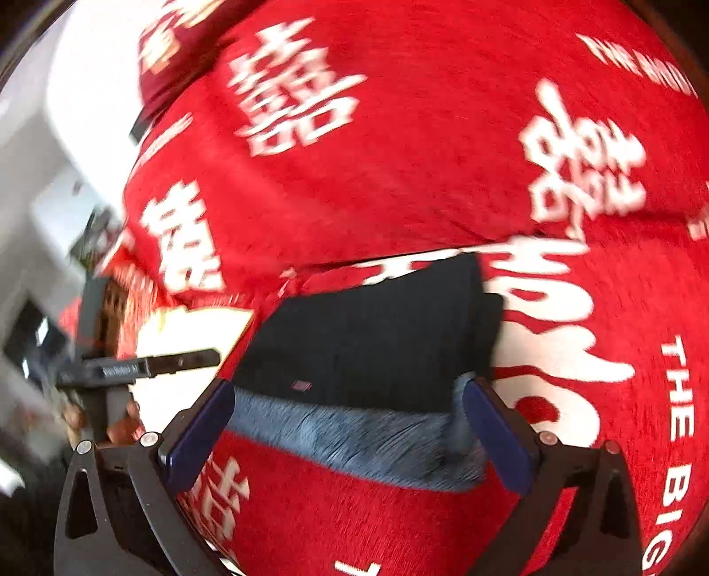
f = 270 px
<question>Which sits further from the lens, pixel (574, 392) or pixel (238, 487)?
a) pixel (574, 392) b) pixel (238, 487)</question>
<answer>b</answer>
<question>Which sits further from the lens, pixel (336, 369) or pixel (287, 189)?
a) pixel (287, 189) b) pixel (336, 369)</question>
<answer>a</answer>
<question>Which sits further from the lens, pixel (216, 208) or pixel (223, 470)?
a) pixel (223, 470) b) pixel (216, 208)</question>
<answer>b</answer>
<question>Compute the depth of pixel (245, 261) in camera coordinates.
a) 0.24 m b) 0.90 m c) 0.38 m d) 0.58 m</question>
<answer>d</answer>
